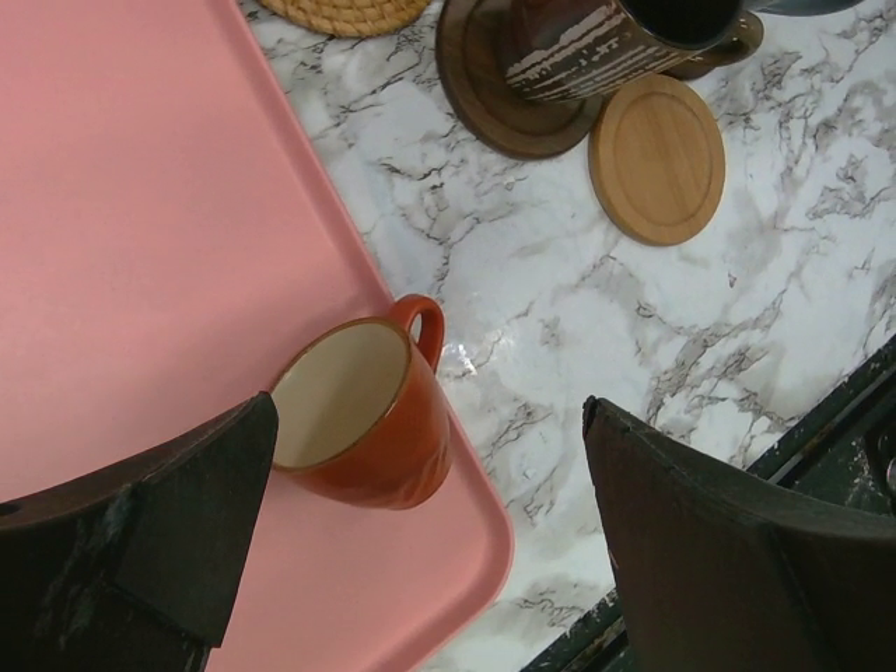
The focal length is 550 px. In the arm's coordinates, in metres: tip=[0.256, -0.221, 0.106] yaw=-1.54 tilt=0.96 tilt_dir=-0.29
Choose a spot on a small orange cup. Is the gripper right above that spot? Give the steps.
Small orange cup: pixel (366, 430)
Spot straight below the gripper: (403, 404)
Offset right in the picture ≈ -0.010 m
Offset up in the picture ≈ -0.008 m
Picture right, in the arm's axes = (cos(yaw), sin(yaw)) = (cos(-1.54), sin(-1.54)) = (0.031, -1.000)
Picture up, in the arm's axes = (-sin(yaw), cos(yaw)) = (1.000, 0.031)
Move = offset right × picture right + offset up × picture up = -0.010 × (0.031, -1.000) + (-0.008) × (1.000, 0.031) = (-0.008, 0.010) m
New position = tip + move = (0.256, -0.221) + (-0.008, 0.010) = (0.248, -0.211) m
Length of the move = √((-0.008)² + 0.010²) = 0.013 m
Lined up (within 0.02 m)? 0.013 < 0.02, so yes
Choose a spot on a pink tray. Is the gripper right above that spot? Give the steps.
Pink tray: pixel (182, 245)
Spot straight below the gripper: (403, 404)
Offset right in the picture ≈ -0.063 m
Offset up in the picture ≈ 0.056 m
Picture right, in the arm's axes = (cos(yaw), sin(yaw)) = (cos(-1.54), sin(-1.54)) = (0.031, -1.000)
Picture up, in the arm's axes = (-sin(yaw), cos(yaw)) = (1.000, 0.031)
Move = offset right × picture right + offset up × picture up = -0.063 × (0.031, -1.000) + 0.056 × (1.000, 0.031) = (0.054, 0.065) m
New position = tip + move = (0.256, -0.221) + (0.054, 0.065) = (0.310, -0.156) m
Length of the move = √(0.054² + 0.065²) = 0.085 m
Lined up (within 0.02 m)? 0.085 ≥ 0.02, so no
